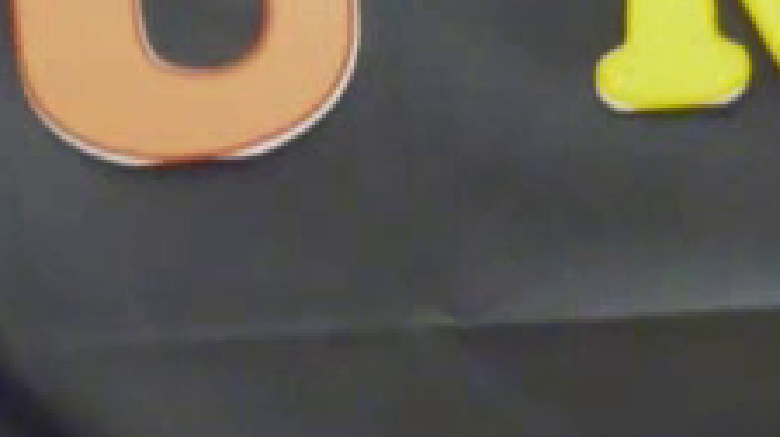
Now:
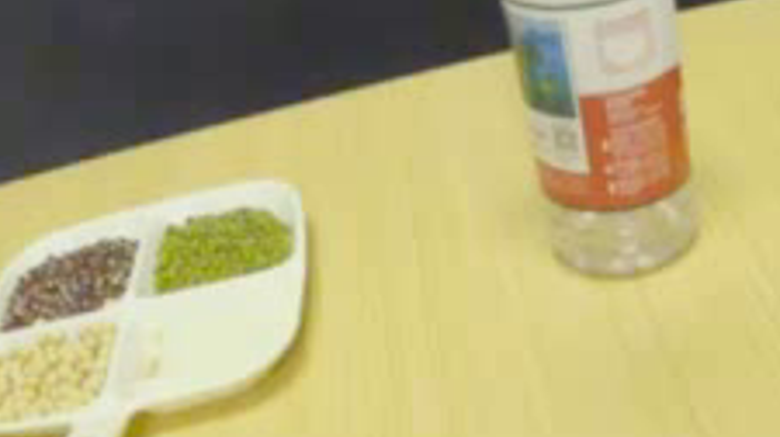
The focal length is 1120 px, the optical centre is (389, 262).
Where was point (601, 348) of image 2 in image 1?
out of view
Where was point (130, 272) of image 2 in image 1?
out of view
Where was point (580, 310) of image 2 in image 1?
out of view
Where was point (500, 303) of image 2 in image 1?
out of view
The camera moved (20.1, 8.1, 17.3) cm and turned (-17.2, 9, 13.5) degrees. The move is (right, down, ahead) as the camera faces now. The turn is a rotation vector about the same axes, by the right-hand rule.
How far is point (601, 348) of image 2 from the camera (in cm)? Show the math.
Same point in image 1: out of view, so can't triangulate
Depth by eye ≈ 40.8 cm
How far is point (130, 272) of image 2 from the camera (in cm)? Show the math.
Same point in image 1: out of view, so can't triangulate
Depth by eye ≈ 51.5 cm
